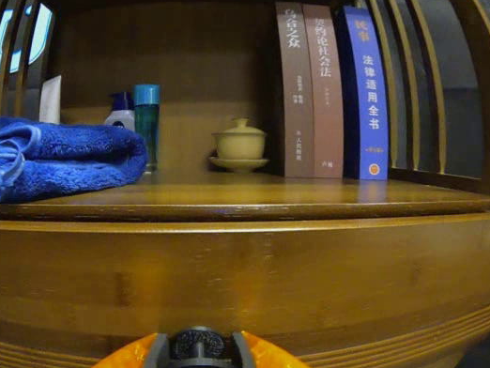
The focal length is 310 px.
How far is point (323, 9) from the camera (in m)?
0.299
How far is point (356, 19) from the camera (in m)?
0.286
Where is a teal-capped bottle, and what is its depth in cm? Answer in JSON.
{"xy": [145, 122], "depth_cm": 40.5}
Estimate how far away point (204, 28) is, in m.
0.450
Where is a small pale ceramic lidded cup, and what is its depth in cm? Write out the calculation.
Position in the image: (239, 140)
Edge pixels: (215, 145), (265, 145)
Span in pixels = 265 - 215 = 50 px
Real span ~ 6.8 cm
Distance from the camera = focal length * real span / span in pixels = 310 * 6.8 / 50 = 42.2 cm
